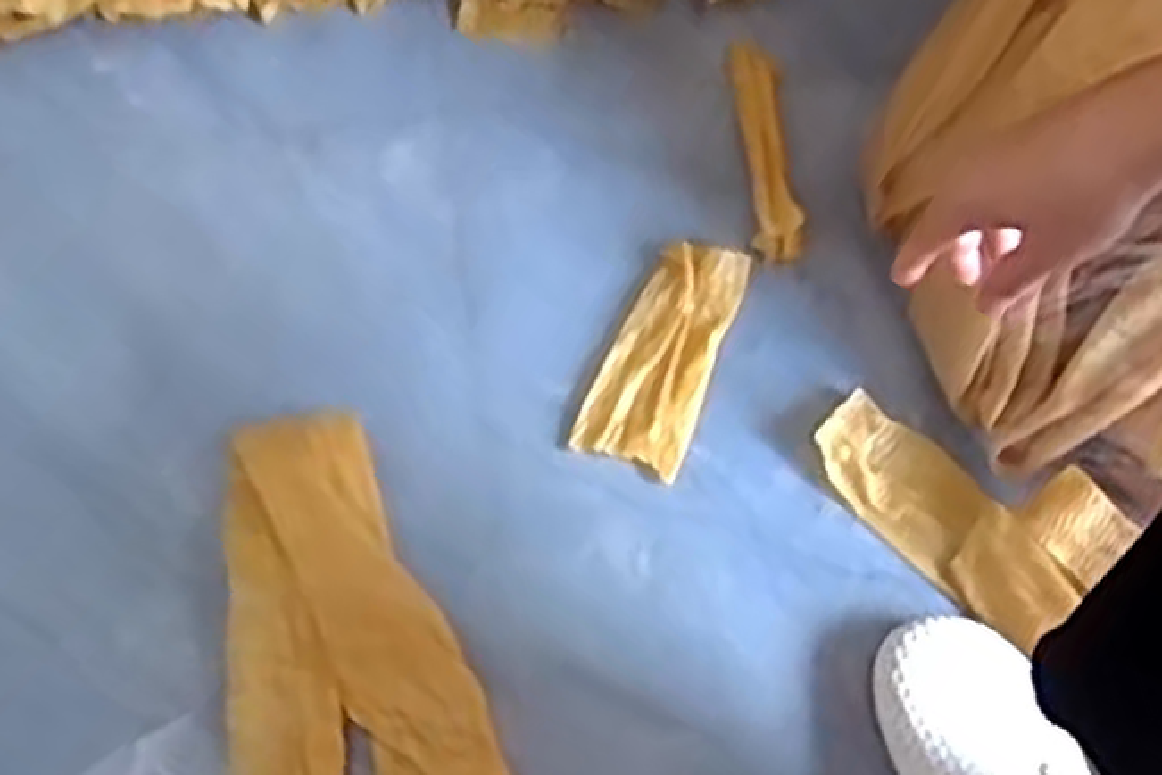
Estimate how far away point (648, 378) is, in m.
0.820
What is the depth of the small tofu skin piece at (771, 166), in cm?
89.9
